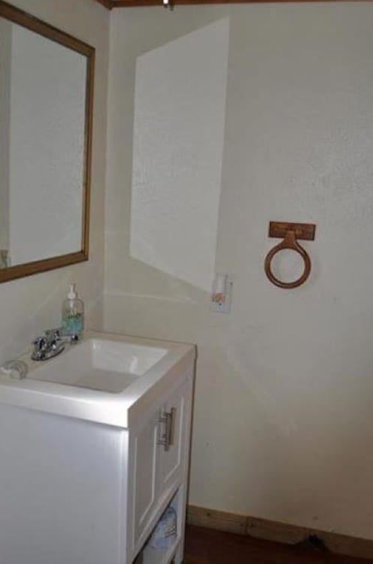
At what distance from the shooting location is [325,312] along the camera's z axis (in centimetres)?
213

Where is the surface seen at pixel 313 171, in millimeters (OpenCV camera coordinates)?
(469, -407, 2073)

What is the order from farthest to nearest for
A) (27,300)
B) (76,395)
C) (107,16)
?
(107,16)
(27,300)
(76,395)

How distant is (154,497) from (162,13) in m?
1.74

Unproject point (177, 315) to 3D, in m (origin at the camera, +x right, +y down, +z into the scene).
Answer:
(-0.04, 0.14, 2.30)

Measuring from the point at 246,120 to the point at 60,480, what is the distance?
1.42 m

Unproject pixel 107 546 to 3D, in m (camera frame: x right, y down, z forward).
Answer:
(-0.22, 0.74, 1.53)

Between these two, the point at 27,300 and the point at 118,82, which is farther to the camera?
the point at 118,82

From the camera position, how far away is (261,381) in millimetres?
2237

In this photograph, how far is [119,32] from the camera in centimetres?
220

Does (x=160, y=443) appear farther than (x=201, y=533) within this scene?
No

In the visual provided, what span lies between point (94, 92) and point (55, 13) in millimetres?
341

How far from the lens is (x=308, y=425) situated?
2.21 meters

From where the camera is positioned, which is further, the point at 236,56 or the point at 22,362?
the point at 236,56

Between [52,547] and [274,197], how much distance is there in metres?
1.42

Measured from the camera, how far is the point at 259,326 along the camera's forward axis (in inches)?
87.0

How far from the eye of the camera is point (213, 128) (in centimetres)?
214

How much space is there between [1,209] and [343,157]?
120cm

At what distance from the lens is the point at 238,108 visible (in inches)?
83.2

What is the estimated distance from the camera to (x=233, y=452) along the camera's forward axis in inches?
91.0

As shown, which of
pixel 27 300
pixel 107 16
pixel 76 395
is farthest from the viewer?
pixel 107 16

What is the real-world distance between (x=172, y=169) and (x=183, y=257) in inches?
13.7

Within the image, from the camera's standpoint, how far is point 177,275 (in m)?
2.26
